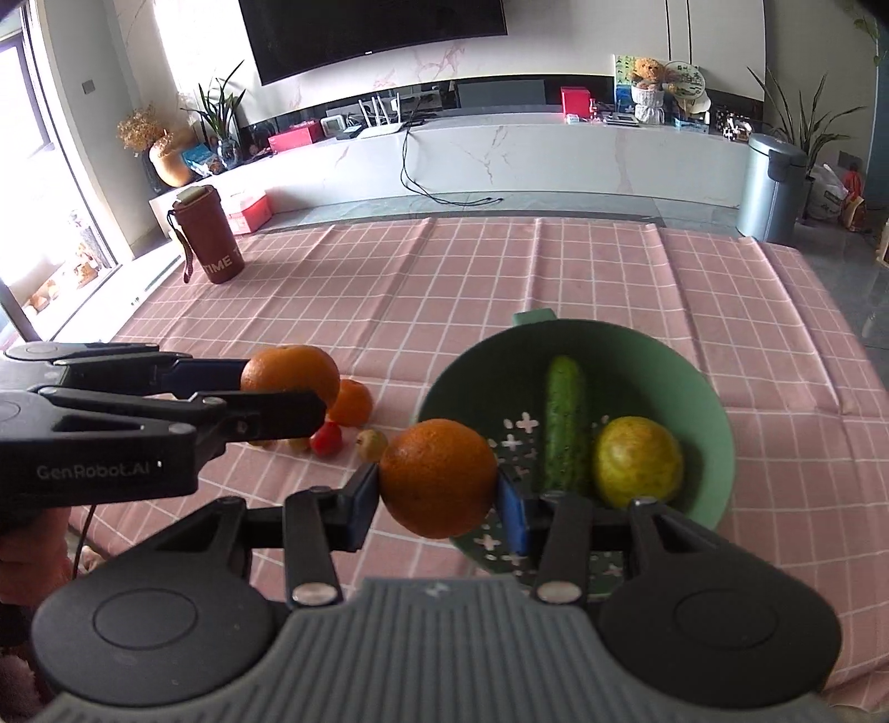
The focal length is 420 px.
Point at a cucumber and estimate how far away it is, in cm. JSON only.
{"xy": [566, 445], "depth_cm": 26.0}
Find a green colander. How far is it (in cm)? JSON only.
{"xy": [492, 390], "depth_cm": 30.8}
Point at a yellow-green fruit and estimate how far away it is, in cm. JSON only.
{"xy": [637, 457], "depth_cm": 23.2}
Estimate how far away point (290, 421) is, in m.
0.137
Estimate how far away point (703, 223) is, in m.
1.316
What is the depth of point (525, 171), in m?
1.582
